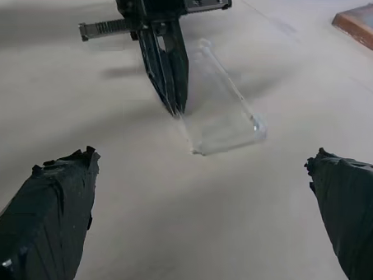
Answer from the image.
<question>Say whether the case at pixel column 229, row 109 is located less than 10 cm from the camera that shot this.</question>
<answer>nope</answer>
<question>Say whether the spot at pixel column 366, row 216 is located less than 4 cm from the camera that shot this.</question>
<answer>nope</answer>
<question>Say whether the spot at pixel column 320, row 18 is located less than 80 cm from the camera that shot this.</question>
<answer>yep</answer>
